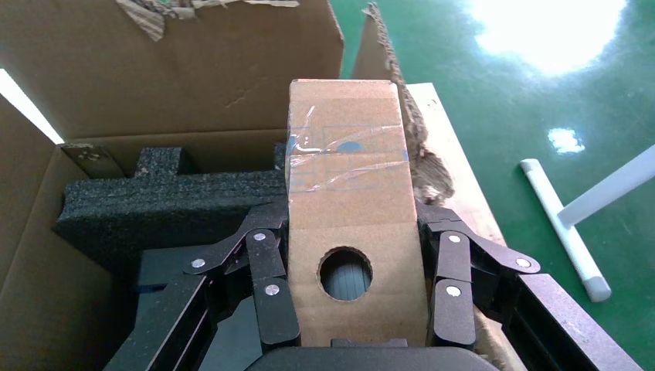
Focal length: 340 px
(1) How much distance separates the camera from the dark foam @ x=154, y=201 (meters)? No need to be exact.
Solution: Depth: 0.32 meters.
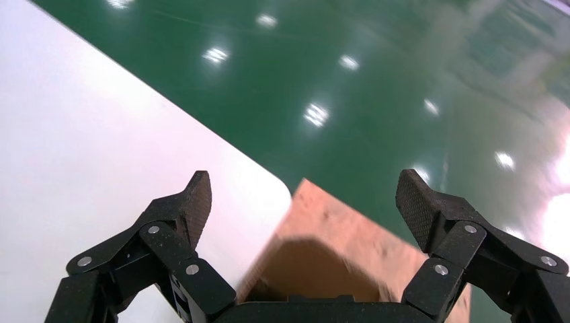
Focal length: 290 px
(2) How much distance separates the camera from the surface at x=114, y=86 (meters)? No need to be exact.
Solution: Depth: 0.54 meters.
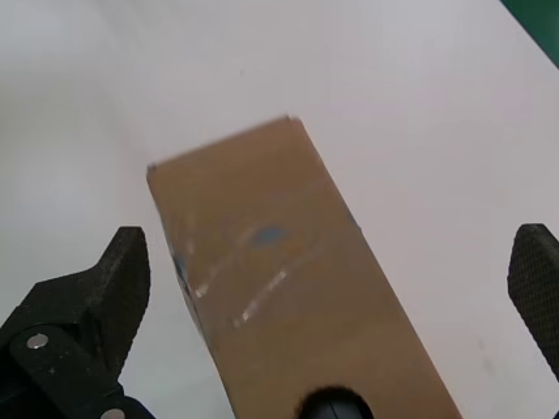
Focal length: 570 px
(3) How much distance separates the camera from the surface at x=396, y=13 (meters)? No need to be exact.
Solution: Depth: 0.53 meters.
